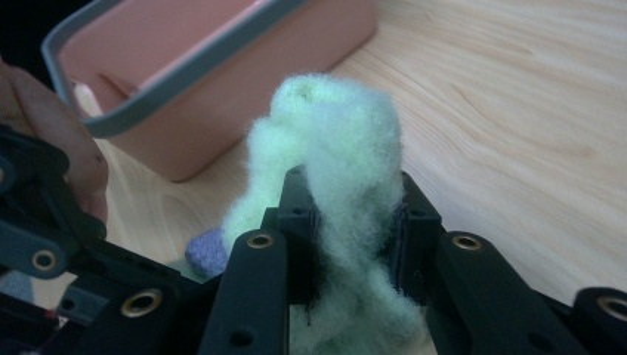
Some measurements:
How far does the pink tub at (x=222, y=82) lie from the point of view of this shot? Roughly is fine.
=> 229 mm.
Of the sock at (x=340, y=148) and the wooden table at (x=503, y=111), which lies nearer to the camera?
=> The sock.
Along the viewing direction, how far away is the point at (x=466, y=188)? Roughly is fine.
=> 201 mm.
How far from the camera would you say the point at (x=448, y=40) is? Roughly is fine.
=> 272 mm.
